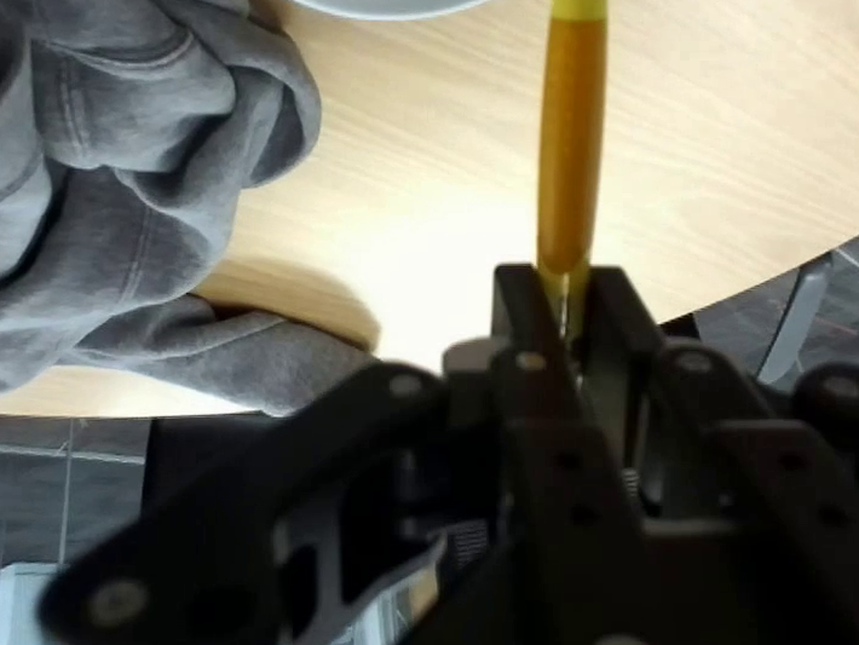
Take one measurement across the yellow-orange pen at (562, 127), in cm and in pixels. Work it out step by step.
Real size ≈ 1.1 cm
Edge pixels: (540, 126), (603, 130)
Apparent size = √((603 − 540)² + (130 − 126)²) = 63 px
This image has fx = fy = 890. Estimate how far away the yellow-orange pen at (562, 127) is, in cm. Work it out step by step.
Depth = focal length × real size / apparent size = 890 × 1.1 / 63 = 15.5 cm
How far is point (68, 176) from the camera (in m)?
0.387
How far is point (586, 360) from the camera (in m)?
0.163
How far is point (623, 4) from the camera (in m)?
0.381
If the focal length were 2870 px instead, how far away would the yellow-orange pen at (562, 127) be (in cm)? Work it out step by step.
Depth = focal length × real size / apparent size = 2870 × 1.1 / 63 = 50.1 cm
